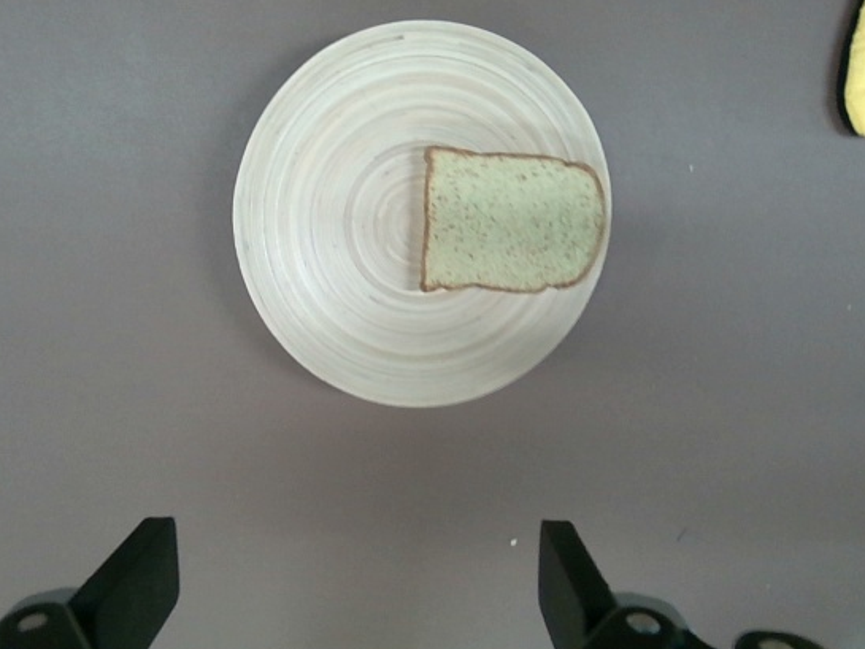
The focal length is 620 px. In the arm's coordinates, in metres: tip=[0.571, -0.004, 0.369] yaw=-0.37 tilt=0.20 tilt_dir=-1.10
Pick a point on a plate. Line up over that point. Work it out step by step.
Plate: pixel (330, 240)
Going straight down, the gripper lands at: (319, 307)
Gap right in the image ≈ 0.012 m
Gap up in the image ≈ 0.055 m
Image right, in the arm's axes = (cos(yaw), sin(yaw)) = (cos(-0.37), sin(-0.37)) = (0.932, -0.362)
Image up, in the arm's axes = (-sin(yaw), cos(yaw)) = (0.362, 0.932)
Move = gap right * image right + gap up * image up = 0.012 * (0.932, -0.362) + 0.055 * (0.362, 0.932) = (0.031, 0.047) m
Target = tip + move = (0.571, -0.004) + (0.031, 0.047) = (0.602, 0.043) m
Distance to move = sqrt(0.031^2 + 0.047^2) = 0.056 m
Lined up to begin with (within 0.02 m)? 0.056 >= 0.02, so no
